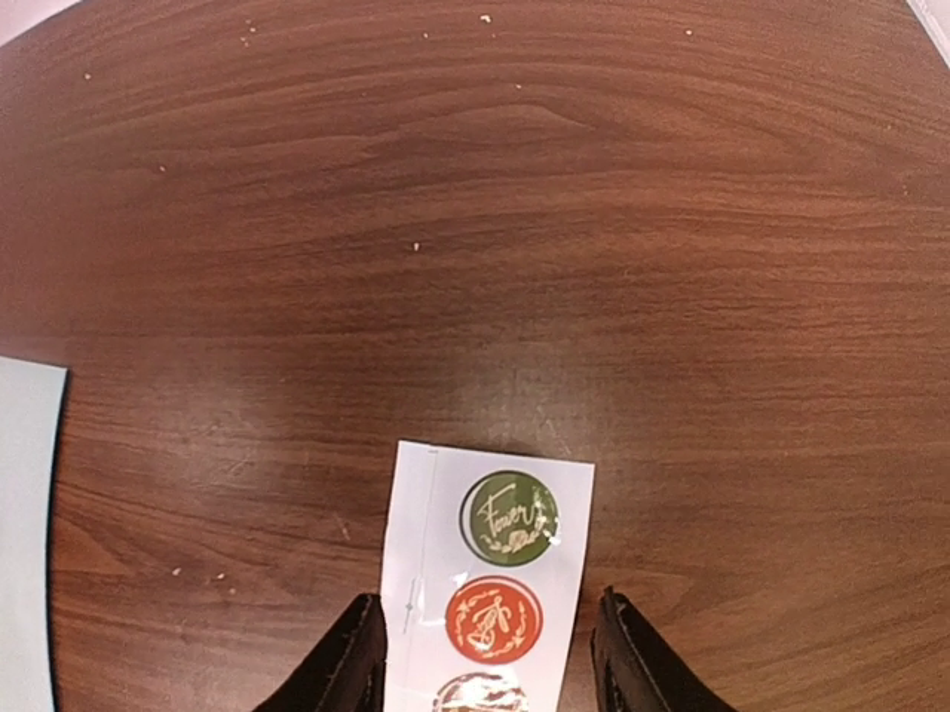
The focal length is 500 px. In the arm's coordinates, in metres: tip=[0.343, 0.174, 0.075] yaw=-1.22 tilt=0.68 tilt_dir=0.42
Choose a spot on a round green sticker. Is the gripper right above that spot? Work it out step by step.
Round green sticker: at (509, 511)
Where the gripper would land: (501, 569)
Offset right in the picture ≈ 0.003 m
Offset up in the picture ≈ 0.020 m
Picture right, in the arm's axes = (cos(yaw), sin(yaw)) = (cos(-1.22), sin(-1.22)) = (0.344, -0.939)
Picture up, in the arm's axes = (-sin(yaw), cos(yaw)) = (0.939, 0.344)
Move = offset right × picture right + offset up × picture up = 0.003 × (0.344, -0.939) + 0.020 × (0.939, 0.344) = (0.020, 0.004) m
New position = tip + move = (0.343, 0.174) + (0.020, 0.004) = (0.363, 0.178) m
Length of the move = √(0.020² + 0.004²) = 0.02040 m
Lined up (within 0.02 m)? 0.02040 ≥ 0.02, so no
